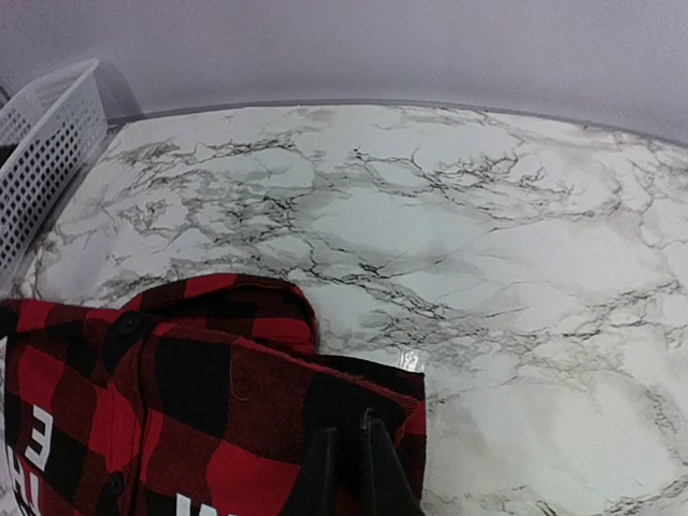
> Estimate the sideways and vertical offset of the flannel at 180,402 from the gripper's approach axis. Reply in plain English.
Move 0.067 metres left and 0.031 metres down.
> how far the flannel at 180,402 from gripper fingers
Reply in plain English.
Looks like 0.083 metres.
